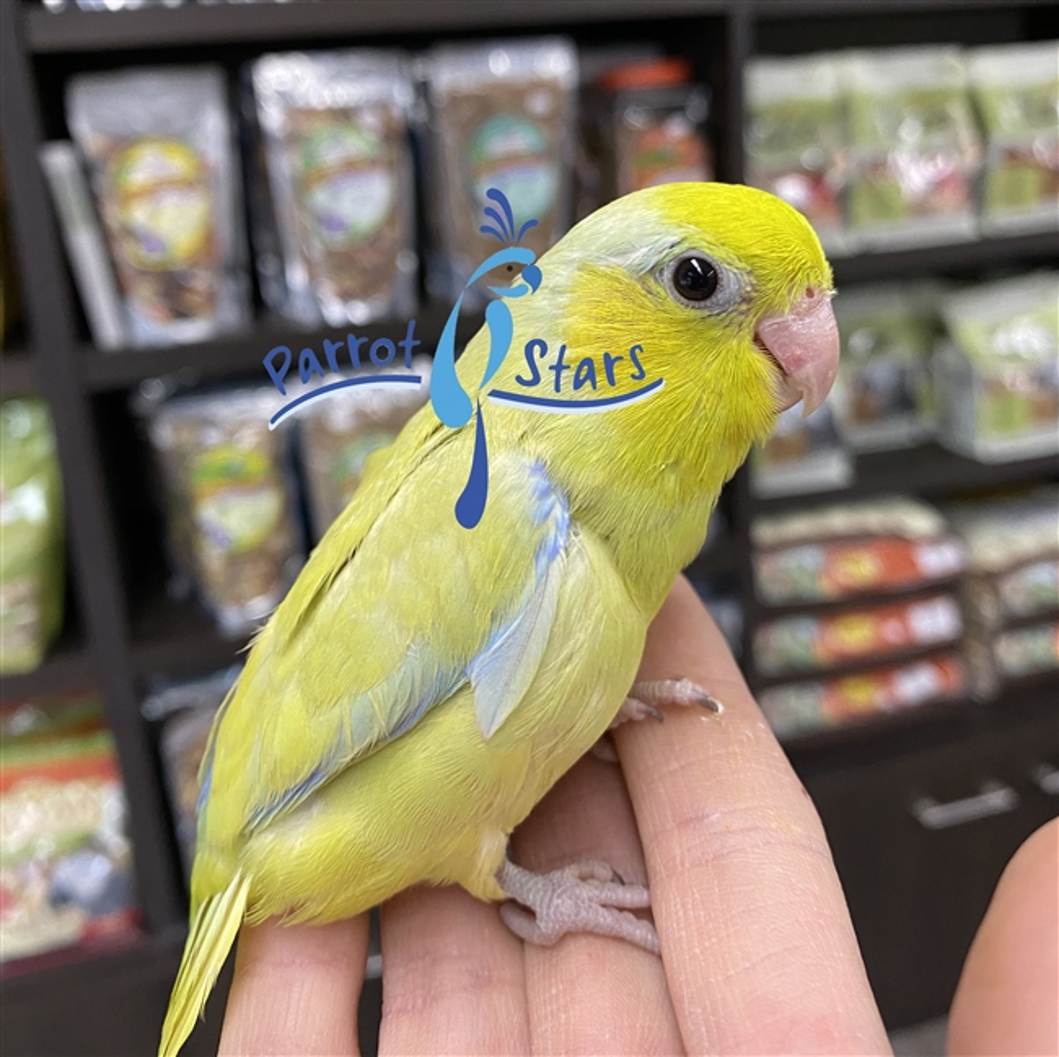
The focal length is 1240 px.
[INFO] the orange packaging at (x=854, y=567) measured length: 8.8 inches
[INFO] direct distance the pet food package at (x=165, y=197)–the orange packaging at (x=854, y=567): 30.5 inches
[INFO] the pet food package at (x=165, y=197) actual length: 9.0 inches
